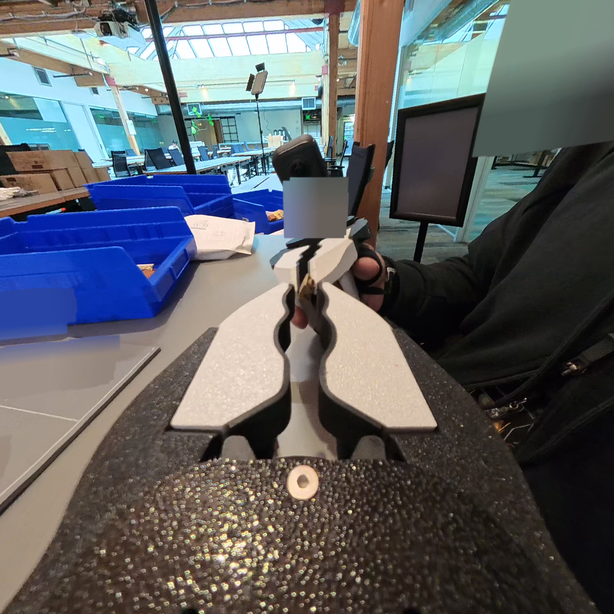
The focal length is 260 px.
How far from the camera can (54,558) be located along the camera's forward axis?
4.3 cm

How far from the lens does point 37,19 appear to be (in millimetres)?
4259

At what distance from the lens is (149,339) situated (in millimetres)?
310

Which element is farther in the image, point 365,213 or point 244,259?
point 365,213

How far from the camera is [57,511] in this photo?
16.5 cm

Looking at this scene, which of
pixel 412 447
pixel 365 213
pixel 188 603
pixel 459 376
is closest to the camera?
pixel 188 603

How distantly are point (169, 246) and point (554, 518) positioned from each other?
57.4cm

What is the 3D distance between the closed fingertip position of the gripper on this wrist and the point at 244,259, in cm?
40.1

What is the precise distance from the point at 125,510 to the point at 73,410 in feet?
0.84

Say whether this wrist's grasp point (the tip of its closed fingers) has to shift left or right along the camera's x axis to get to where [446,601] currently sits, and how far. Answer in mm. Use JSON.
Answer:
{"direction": "right", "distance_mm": 21}

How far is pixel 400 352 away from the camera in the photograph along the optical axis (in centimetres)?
8.4

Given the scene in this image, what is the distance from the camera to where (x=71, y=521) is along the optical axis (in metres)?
0.05

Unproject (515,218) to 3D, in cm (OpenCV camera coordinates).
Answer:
(26.2, -11.2, 32.4)

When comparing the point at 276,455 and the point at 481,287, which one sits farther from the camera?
the point at 481,287

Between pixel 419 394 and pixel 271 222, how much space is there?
2.694 feet

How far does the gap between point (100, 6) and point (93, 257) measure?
698.9cm

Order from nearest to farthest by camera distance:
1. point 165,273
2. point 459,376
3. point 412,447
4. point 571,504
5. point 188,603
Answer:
point 188,603 < point 412,447 < point 571,504 < point 459,376 < point 165,273

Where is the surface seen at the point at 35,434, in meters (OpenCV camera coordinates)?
(-0.218, 0.102, 0.207)

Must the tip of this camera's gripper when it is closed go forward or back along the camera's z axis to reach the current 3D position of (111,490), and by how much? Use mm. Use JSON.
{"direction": "back", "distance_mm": 92}

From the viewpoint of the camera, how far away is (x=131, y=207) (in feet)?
2.11

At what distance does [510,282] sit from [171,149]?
617.5 centimetres

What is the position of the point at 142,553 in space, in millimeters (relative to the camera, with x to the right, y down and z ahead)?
(-26, 39, 41)

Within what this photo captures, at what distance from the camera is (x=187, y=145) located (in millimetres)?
1370

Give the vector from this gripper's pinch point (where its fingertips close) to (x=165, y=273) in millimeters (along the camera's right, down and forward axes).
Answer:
(-192, -35, 209)

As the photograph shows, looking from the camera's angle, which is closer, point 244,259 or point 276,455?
point 276,455

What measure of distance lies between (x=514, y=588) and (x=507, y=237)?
0.39 metres

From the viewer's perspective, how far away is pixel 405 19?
12.950 feet
